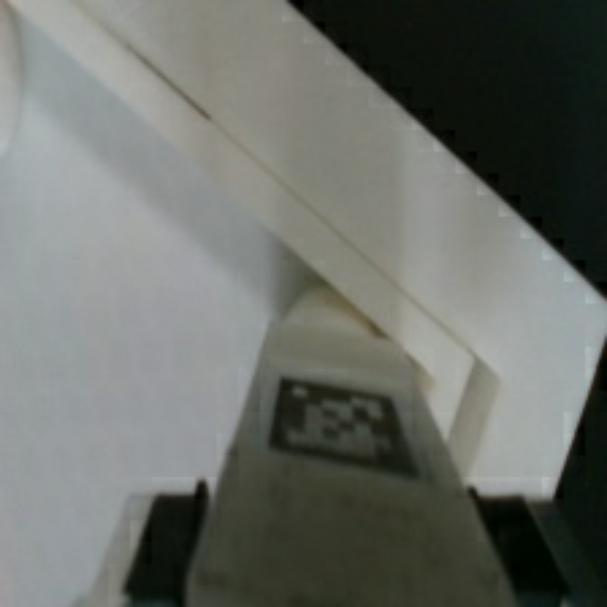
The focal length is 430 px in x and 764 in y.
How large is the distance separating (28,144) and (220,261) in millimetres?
58

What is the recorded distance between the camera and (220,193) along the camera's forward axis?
12.4 cm

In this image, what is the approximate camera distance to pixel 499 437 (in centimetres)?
10.4

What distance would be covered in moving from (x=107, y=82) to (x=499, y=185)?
10.4 cm

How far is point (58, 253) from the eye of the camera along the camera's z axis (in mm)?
127

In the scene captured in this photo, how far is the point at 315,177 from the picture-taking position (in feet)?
0.32

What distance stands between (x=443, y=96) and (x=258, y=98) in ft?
0.18

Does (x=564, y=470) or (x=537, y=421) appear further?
(x=564, y=470)

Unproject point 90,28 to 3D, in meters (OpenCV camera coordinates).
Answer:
(-0.049, -0.034, 0.097)

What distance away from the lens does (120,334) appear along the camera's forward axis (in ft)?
0.42

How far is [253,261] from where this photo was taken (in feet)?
0.41

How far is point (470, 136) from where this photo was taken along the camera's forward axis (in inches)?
4.77

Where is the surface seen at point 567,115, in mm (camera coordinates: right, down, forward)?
(73, -29, 120)

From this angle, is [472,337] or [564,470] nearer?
[472,337]

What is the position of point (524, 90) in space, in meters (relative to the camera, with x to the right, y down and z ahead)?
(0.060, -0.033, 0.120)

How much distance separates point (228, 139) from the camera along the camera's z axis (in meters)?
0.10

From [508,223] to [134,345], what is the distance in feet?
0.34

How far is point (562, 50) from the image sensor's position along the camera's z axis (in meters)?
0.12

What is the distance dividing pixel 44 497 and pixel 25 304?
3.5 centimetres
